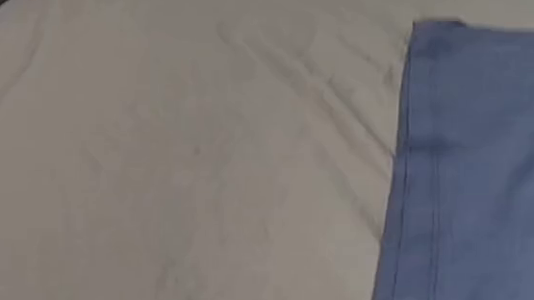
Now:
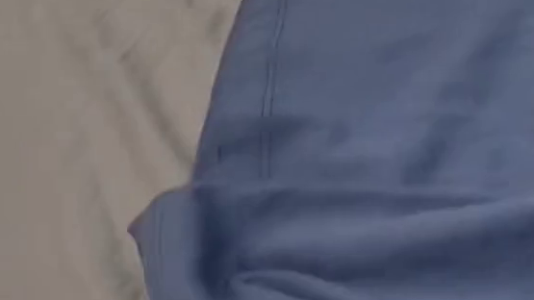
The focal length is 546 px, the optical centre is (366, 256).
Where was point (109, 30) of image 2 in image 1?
[308, 65]
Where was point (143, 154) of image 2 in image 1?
[355, 142]
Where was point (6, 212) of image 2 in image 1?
[254, 159]
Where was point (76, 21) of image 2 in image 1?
[278, 54]
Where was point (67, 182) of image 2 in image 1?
[302, 149]
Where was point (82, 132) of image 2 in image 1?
[306, 123]
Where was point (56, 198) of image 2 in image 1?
[295, 156]
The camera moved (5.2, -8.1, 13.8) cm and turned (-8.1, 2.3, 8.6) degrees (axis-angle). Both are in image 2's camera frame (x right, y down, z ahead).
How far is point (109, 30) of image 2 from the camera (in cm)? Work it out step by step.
Same point in image 1: (308, 65)
Lens distortion: too large to triangulate
Estimated depth ≈ 26.9 cm
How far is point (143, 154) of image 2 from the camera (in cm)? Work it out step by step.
Same point in image 1: (355, 142)
Lens distortion: too large to triangulate
Estimated depth ≈ 20.2 cm
